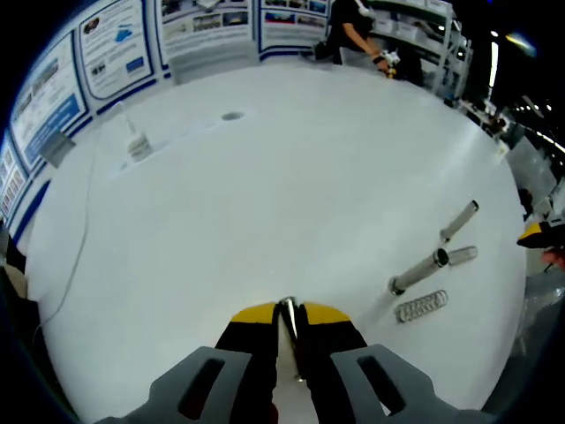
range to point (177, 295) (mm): 119
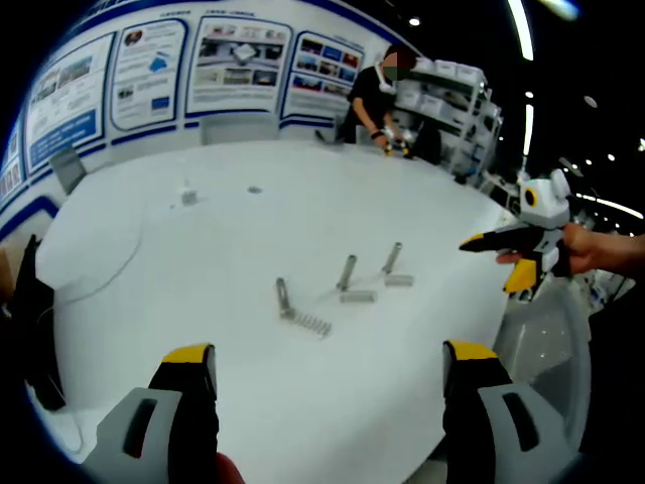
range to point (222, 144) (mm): 839
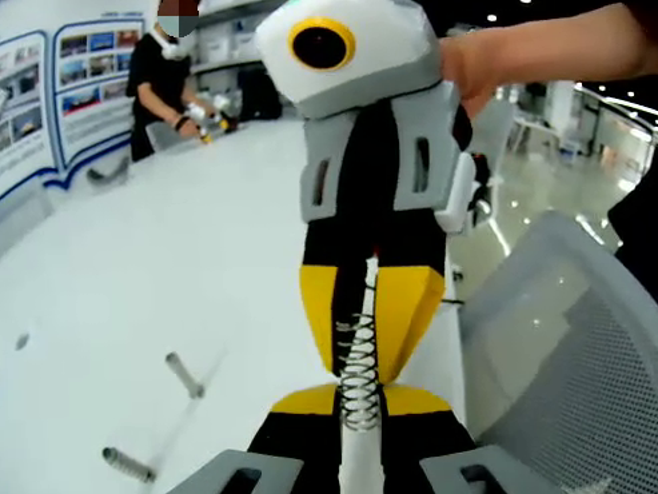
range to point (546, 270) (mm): 207
